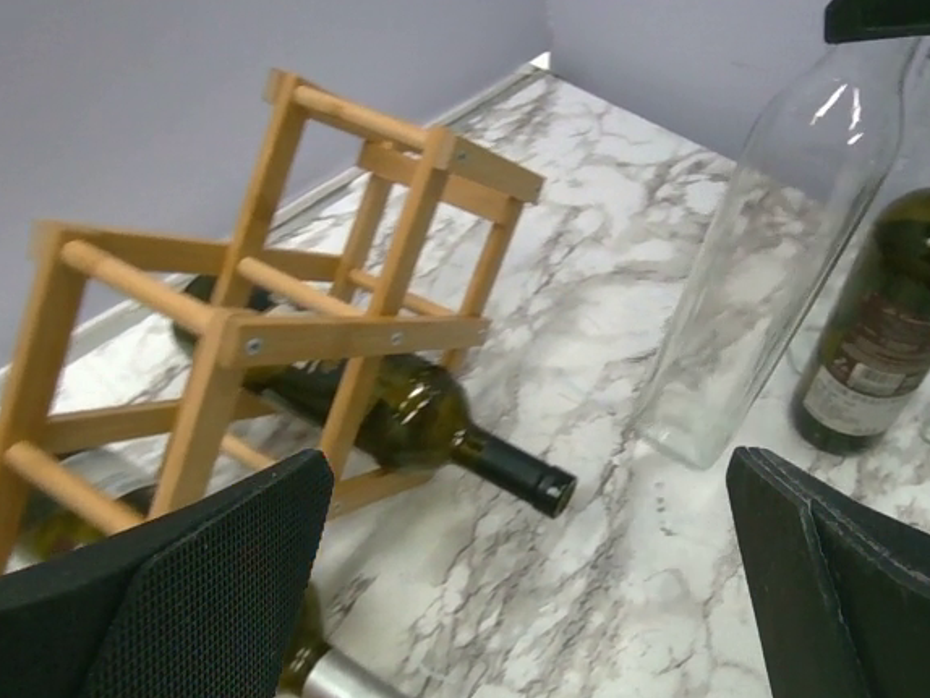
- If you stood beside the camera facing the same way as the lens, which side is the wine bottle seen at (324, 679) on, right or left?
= left
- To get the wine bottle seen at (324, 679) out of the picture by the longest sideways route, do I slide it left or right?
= right
